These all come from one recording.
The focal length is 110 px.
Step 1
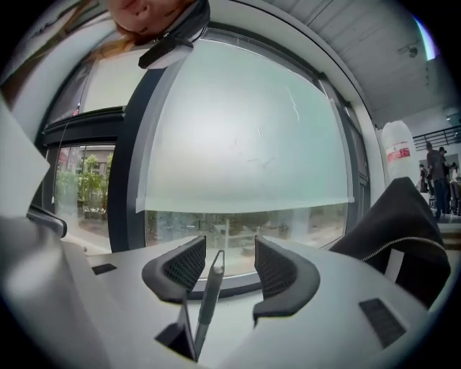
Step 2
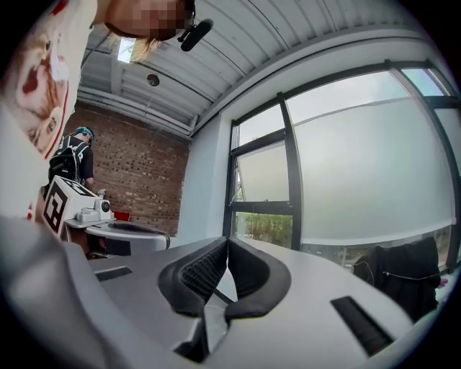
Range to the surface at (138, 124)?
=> 1744 millimeters
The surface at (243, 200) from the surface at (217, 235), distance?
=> 591 millimeters
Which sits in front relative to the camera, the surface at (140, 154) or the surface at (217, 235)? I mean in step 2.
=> the surface at (217, 235)
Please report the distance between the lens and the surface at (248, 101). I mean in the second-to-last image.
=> 521 millimeters
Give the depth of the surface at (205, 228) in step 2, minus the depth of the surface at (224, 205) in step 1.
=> 889 millimeters
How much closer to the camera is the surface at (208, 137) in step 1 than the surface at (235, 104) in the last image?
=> 1151 millimeters
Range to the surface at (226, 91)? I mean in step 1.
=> 488 millimeters
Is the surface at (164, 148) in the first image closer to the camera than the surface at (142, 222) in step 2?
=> yes
